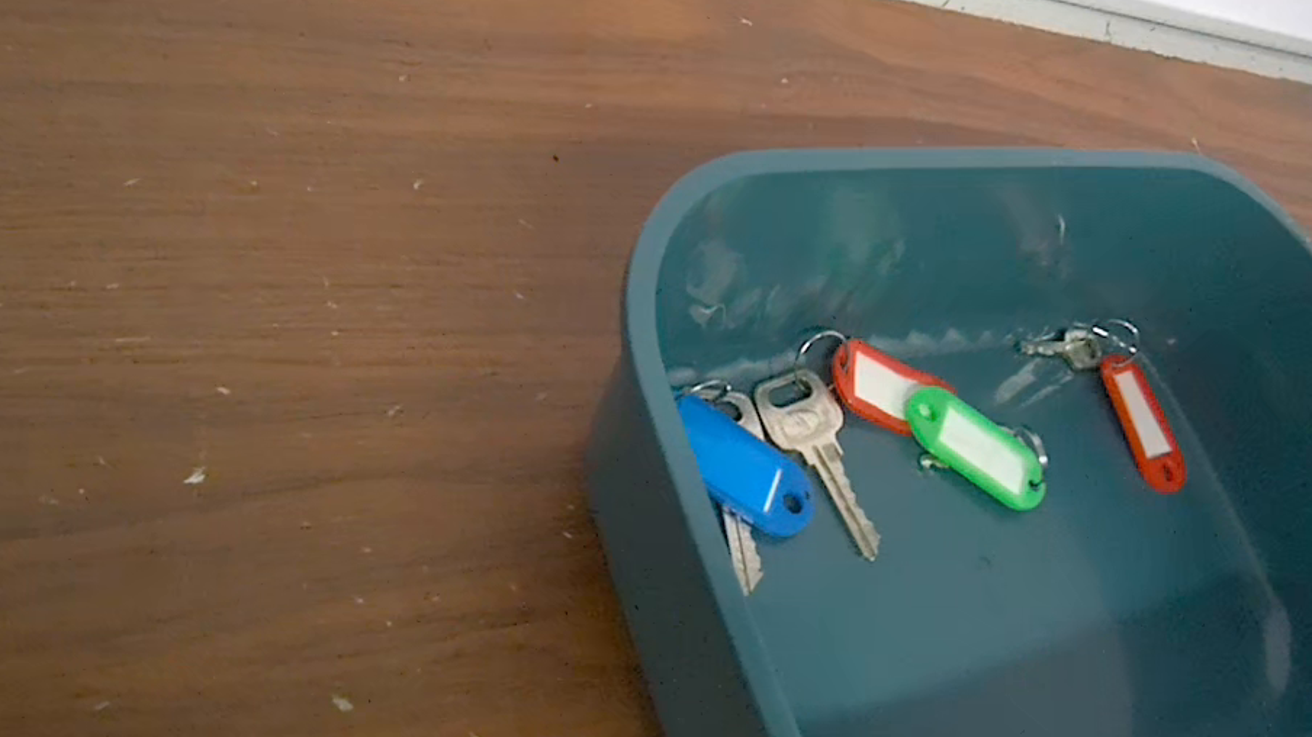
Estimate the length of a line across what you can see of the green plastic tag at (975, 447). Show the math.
Physical span ~ 5.2 cm
Edge pixels: (907, 401), (1043, 493)
Span in pixels = sqrt((1043 - 907)**2 + (493 - 401)**2) = 164 px
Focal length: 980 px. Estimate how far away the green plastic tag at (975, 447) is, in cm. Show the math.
Distance from the camera = focal length * physical span / span in pixels = 980 * 5.2 / 164 = 31.1 cm
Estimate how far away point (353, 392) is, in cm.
22.5
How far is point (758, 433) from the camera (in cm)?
26.5
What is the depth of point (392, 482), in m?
0.22
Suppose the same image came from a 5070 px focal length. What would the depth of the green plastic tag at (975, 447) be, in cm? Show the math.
Distance from the camera = focal length * physical span / span in pixels = 5070 * 5.2 / 164 = 160.8 cm
